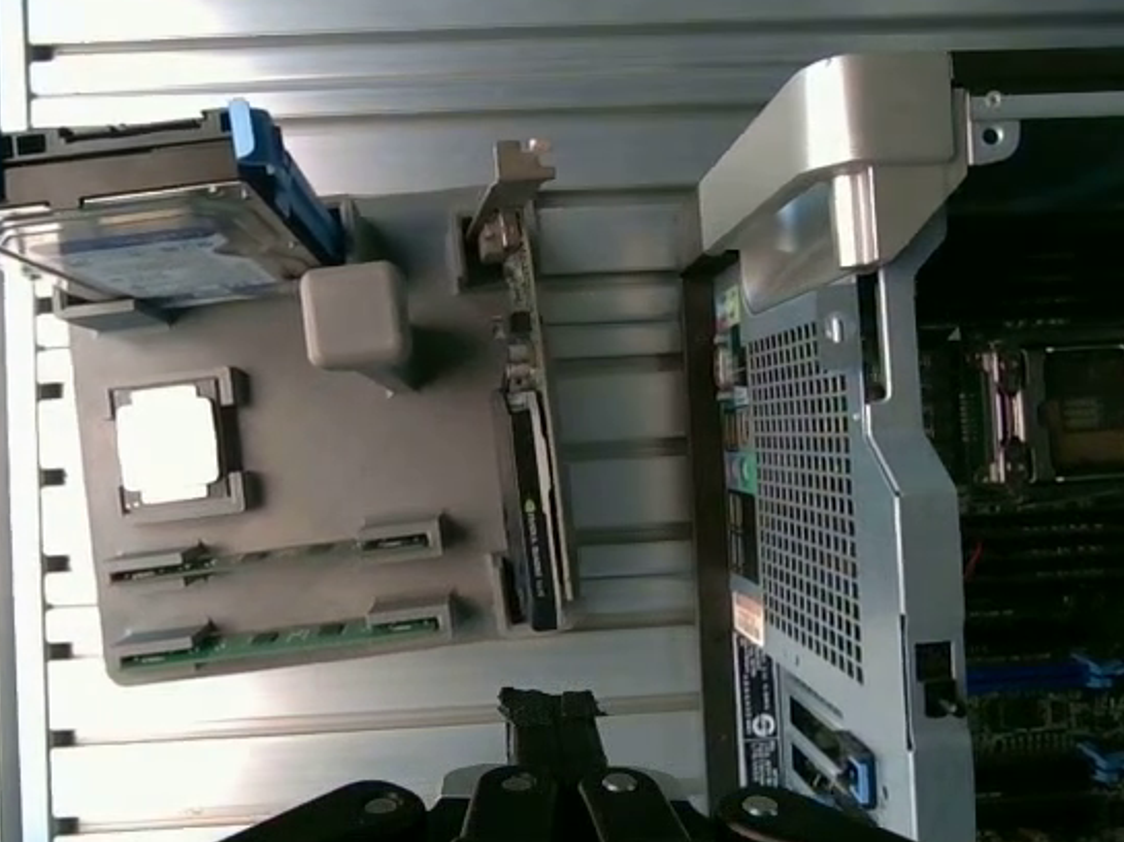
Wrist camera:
required jaw opening for the square processor socket near (176, 430) (inches): 2.0
the square processor socket near (176, 430) depth (from camera) (inches): 13.9
